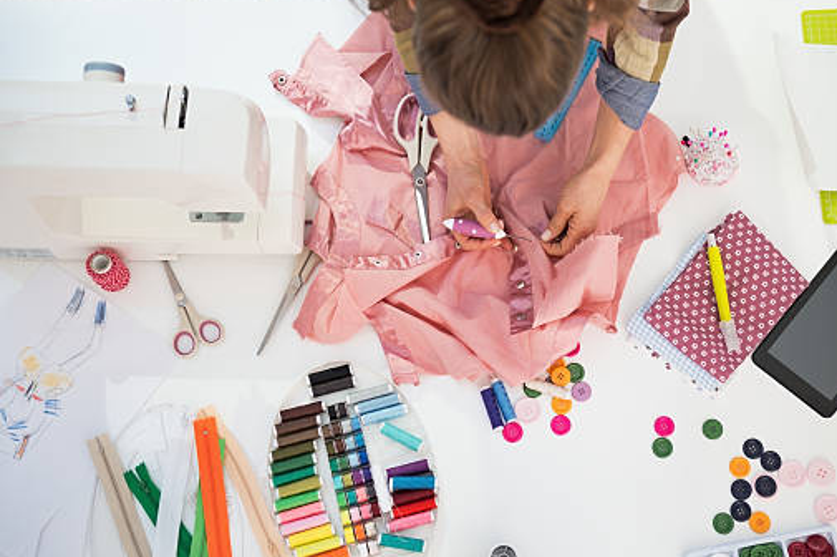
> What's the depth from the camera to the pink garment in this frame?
166 cm
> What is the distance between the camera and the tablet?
164 cm
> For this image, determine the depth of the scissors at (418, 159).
168 cm
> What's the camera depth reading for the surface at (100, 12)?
173 cm
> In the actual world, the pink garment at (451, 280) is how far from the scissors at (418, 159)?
17 cm
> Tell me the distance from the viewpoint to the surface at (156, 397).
164 cm
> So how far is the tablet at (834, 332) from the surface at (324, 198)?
69 cm
